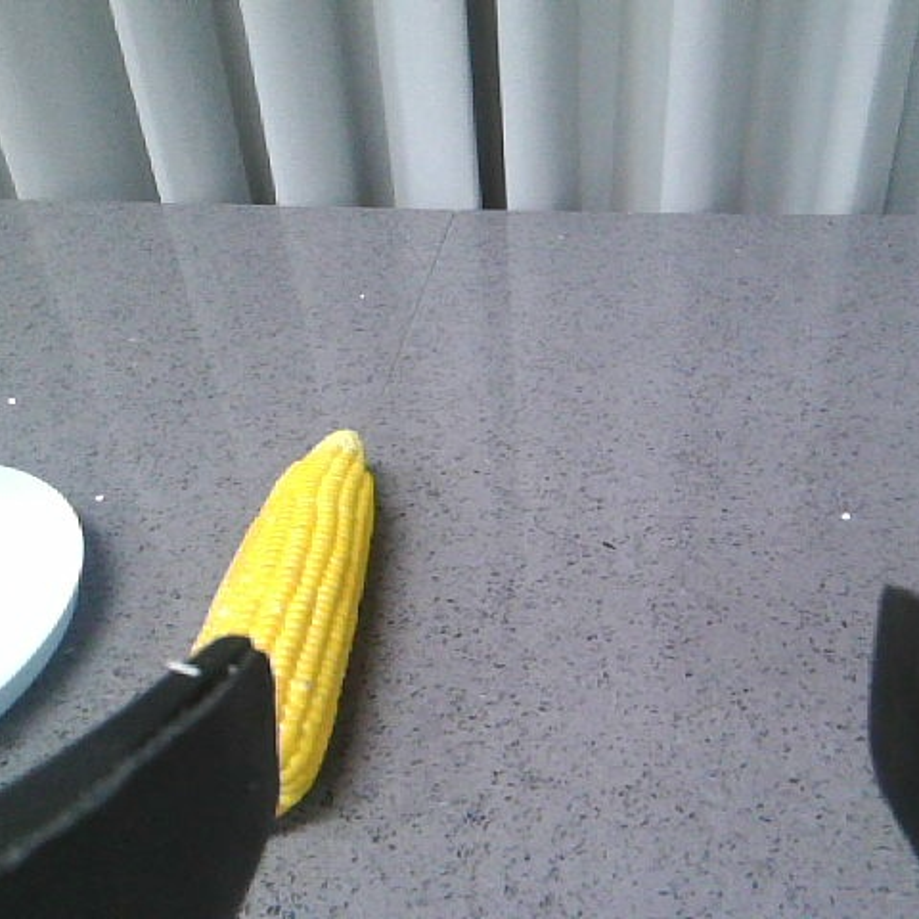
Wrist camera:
Q1. The corn at pixel (288, 594) should sit in the middle of the final image. Trimming is not allowed, only adding canvas: which side, left or right?
A1. left

Q2. If the corn at pixel (288, 594) slid a bit rightward in the camera's view, would the room between it and the gripper become larger or smaller?
A2. smaller

